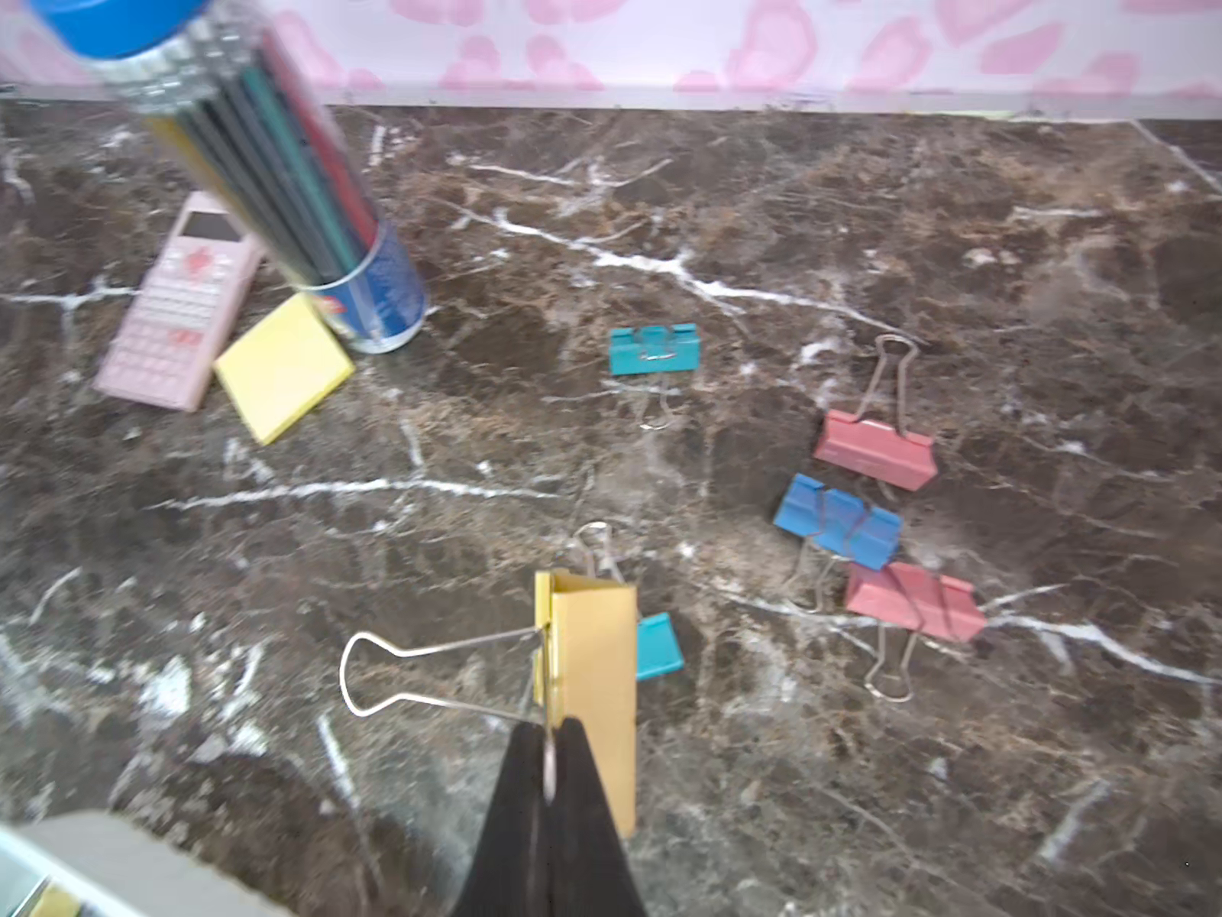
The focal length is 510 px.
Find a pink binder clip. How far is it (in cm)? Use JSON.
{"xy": [887, 453], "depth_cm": 26.0}
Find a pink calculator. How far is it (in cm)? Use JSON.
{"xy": [169, 341], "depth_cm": 36.3}
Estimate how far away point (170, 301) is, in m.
0.374
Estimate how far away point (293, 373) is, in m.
0.347
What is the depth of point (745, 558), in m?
0.273
